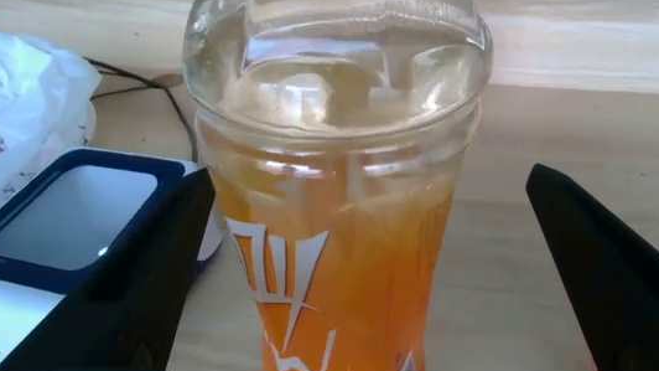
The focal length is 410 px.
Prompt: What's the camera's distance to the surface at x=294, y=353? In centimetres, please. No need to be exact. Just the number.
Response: 12

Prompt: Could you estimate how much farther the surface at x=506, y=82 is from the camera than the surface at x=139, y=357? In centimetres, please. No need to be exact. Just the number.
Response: 40

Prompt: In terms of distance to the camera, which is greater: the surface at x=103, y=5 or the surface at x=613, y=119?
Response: surface at x=103, y=5

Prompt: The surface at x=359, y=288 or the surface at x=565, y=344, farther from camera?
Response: surface at x=565, y=344

